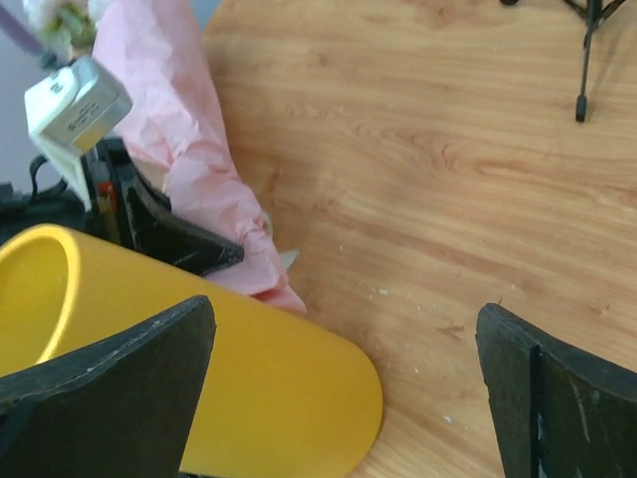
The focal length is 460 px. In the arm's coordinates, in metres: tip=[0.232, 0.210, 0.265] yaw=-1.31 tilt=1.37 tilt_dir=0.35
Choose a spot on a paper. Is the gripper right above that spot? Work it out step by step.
Paper: pixel (149, 49)
Going straight down, the gripper lands at: (484, 410)
Gap right in the picture ≈ -0.255 m
Gap up in the picture ≈ 0.331 m
Picture right, in the arm's axes = (cos(yaw), sin(yaw)) = (cos(-1.31), sin(-1.31)) = (0.258, -0.966)
Picture up, in the arm's axes = (-sin(yaw), cos(yaw)) = (0.966, 0.258)
Move = gap right · picture right + gap up · picture up = -0.255 · (0.258, -0.966) + 0.331 · (0.966, 0.258) = (0.254, 0.332) m
New position = tip + move = (0.232, 0.210) + (0.254, 0.332) = (0.486, 0.542) m
Distance to move = √(0.254² + 0.332²) = 0.418 m
Lined up (within 0.02 m)? 0.418 ≥ 0.02, so no
